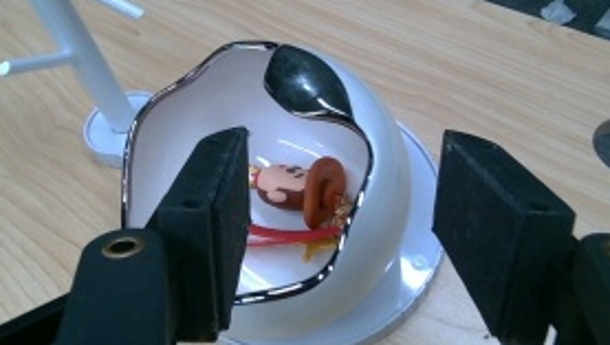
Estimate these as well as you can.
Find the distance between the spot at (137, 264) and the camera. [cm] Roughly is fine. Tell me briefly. Maybe 7 centimetres.
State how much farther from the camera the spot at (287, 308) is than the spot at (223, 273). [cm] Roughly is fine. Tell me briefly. Roughly 9 centimetres farther from the camera.
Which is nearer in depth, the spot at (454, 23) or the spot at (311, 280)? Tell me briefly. Should be the spot at (311, 280).
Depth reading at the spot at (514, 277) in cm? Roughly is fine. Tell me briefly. Approximately 8 centimetres.
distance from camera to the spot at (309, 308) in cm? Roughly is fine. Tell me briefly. 18 centimetres or so.
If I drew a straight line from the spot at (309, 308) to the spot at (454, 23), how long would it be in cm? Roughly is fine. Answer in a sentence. They're about 27 centimetres apart.
